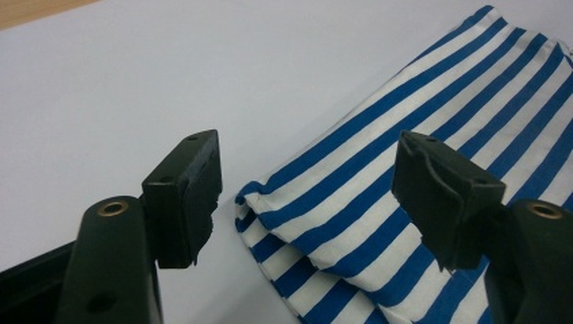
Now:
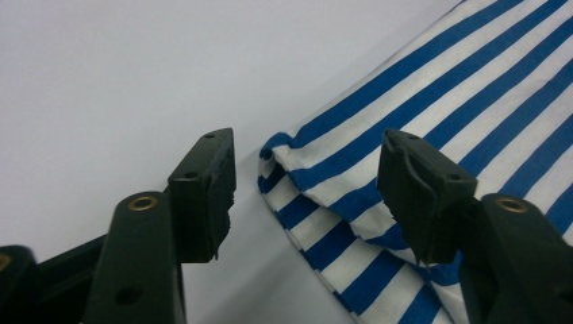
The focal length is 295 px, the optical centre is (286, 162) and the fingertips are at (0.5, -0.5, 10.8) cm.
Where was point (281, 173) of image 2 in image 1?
[253, 215]
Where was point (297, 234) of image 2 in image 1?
[268, 266]
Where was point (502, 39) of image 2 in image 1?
[442, 95]
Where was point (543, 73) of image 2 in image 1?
[477, 123]
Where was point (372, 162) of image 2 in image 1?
[331, 203]
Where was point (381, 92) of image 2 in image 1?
[339, 143]
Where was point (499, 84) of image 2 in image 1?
[439, 133]
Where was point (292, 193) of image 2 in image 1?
[263, 232]
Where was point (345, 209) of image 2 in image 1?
[303, 245]
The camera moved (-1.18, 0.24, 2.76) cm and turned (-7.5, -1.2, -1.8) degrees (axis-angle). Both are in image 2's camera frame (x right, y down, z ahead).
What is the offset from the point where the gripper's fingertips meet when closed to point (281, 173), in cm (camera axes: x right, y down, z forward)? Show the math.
In image 1: (253, 215)
Lens distortion: small
Without the rotation = (253, 215) rotated by (7.5, 1.2, 1.8) degrees = (259, 175)
Parallax in x = 259 - 281 = -22 px
Pixels from centre = 259 - 286 = -27 px
Depth = (focal length * move right - pixels from centre * move ahead) / parallax = (295 * (-1.18) - (-27) * 2.76) / (-22) = (-348.1 - (-74.52)) / (-22) = -273.58 / (-22) = 12.4 cm
Right of the camera = (x - centre x) * depth / focal length = (281 - 286) * 12.4 / 295 = -0.2 cm
Down from the camera = (y - centre y) * depth / focal length = (173 - 162) * 12.4 / 295 = 0.5 cm
From the fingertips = (right, down, depth) - fingertips = (-0.2, 0.5, 12.4) - (0.5, -0.5, 10.8) = (-0.7, 1.0, 1.6) cm
Between the fingers? maybe
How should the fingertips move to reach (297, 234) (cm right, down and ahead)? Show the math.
In image 1: (268, 266)
Lens distortion: small
Without the rotation = (268, 266) rotated by (7.5, 1.2, 1.8) degrees = (272, 224)
Parallax in x = 272 - 297 = -25 px
Pixels from centre = 272 - 286 = -14 px
Depth = (focal length * move right - pixels from centre * move ahead) / parallax = (295 * (-1.18) - (-14) * 2.76) / (-25) = (-348.1 - (-38.64)) / (-25) = -309.46 / (-25) = 12.4 cm
Right of the camera = (x - centre x) * depth / focal length = (297 - 286) * 12.4 / 295 = 0.5 cm
Down from the camera = (y - centre y) * depth / focal length = (234 - 162) * 12.4 / 295 = 3.0 cm
From the fingertips = (right, down, depth) - fingertips = (0.5, 3.0, 12.4) - (0.5, -0.5, 10.8) = (0.0, 3.5, 1.6) cm
Between the fingers? no
